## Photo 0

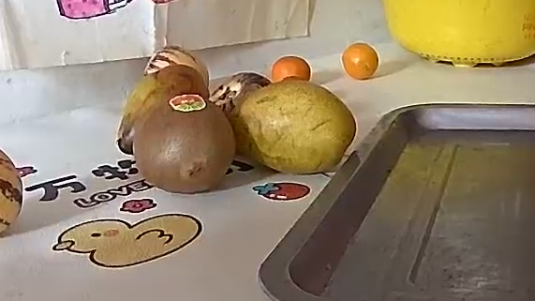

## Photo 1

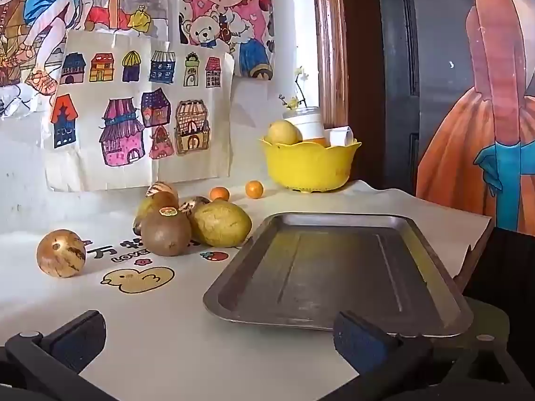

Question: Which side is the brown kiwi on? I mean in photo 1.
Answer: left

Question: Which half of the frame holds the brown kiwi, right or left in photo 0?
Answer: left

